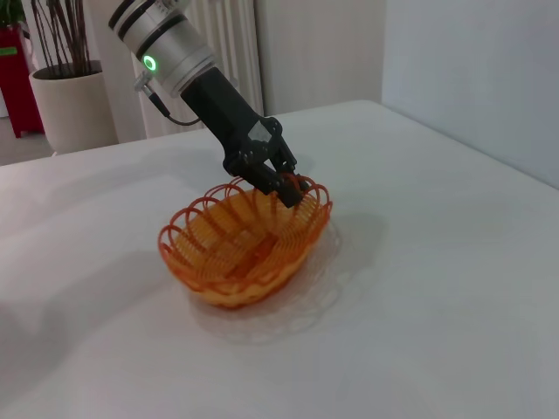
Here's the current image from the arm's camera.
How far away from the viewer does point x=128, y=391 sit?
34.8 cm
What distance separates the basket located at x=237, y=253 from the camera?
48.5 cm
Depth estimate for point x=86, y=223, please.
55.3 cm
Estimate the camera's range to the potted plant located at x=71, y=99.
182.9 cm
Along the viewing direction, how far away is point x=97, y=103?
190.0 cm
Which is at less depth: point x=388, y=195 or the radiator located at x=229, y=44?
Point x=388, y=195
